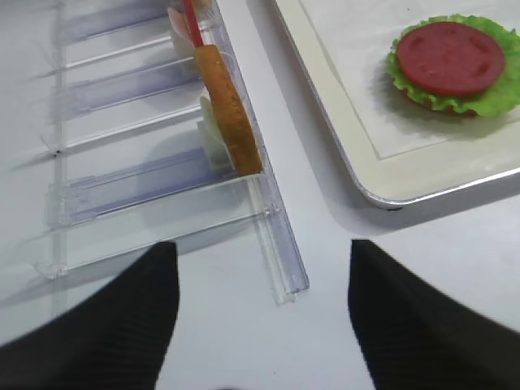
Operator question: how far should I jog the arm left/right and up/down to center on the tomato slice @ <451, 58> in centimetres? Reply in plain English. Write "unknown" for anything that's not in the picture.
Just 15.5 centimetres to the right and 4.0 centimetres up.
